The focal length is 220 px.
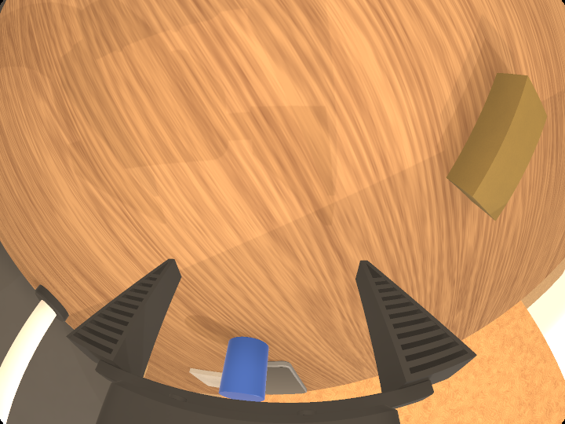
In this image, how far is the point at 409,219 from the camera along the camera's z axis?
118 mm

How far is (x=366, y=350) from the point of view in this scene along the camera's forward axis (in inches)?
8.11

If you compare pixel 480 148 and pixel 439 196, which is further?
pixel 439 196

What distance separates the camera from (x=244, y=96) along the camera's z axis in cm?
8.9

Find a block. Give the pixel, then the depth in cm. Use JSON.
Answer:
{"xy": [499, 144], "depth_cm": 6.7}

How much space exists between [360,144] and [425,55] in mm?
62

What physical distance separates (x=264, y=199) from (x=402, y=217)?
0.268 ft

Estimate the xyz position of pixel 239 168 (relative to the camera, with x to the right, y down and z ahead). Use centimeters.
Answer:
(-2.1, -2.2, 10.7)

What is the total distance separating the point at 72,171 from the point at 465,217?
28.8 centimetres

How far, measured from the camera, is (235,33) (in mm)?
74

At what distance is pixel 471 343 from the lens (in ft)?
1.188

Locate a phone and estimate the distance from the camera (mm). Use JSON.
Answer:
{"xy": [282, 379], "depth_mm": 240}

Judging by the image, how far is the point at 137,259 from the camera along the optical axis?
0.144 metres

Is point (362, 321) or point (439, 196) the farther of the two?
point (362, 321)

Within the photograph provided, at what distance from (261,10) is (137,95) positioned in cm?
7.5

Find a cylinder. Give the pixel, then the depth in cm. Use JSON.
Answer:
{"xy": [245, 370], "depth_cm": 15.7}

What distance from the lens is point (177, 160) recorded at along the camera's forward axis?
10.5 centimetres

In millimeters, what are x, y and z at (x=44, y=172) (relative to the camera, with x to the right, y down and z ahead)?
(-210, -35, 106)

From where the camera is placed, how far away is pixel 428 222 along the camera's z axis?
119mm

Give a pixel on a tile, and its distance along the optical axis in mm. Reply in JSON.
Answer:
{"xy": [207, 377], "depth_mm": 261}
